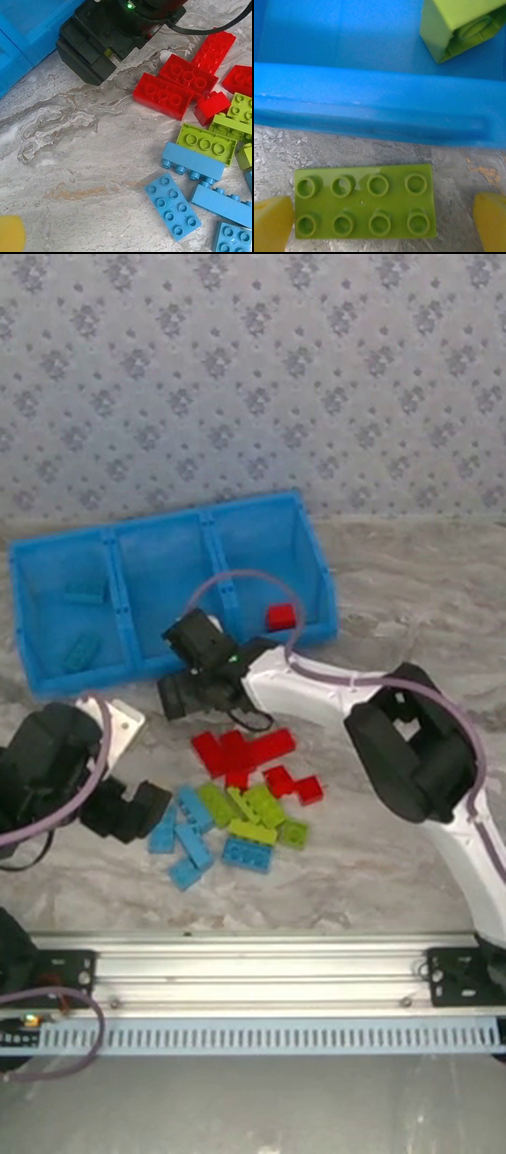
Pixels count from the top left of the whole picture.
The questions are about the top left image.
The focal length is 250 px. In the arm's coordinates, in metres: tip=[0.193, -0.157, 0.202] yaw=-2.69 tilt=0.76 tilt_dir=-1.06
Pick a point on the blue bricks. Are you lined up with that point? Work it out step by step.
Blue bricks: at (223, 206)
Going straight down, the gripper lands at: (156, 221)
Offset right in the image ~ 0.066 m
Offset up in the image ~ 0.013 m
Image right, in the arm's axes = (cos(yaw), sin(yaw)) = (cos(-2.69), sin(-2.69)) = (-0.900, -0.436)
Image up, in the arm's axes = (-sin(yaw), cos(yaw)) = (0.436, -0.900)
Move = offset right * image right + offset up * image up = 0.066 * (-0.900, -0.436) + 0.013 * (0.436, -0.900) = (-0.054, -0.040) m
New position = tip + move = (0.193, -0.157) + (-0.054, -0.040) = (0.139, -0.197) m
Length of the move = sqrt((-0.054)**2 + (-0.040)**2) = 0.067 m
Lined up (within 0.02 m)? 0.067 >= 0.02, so no
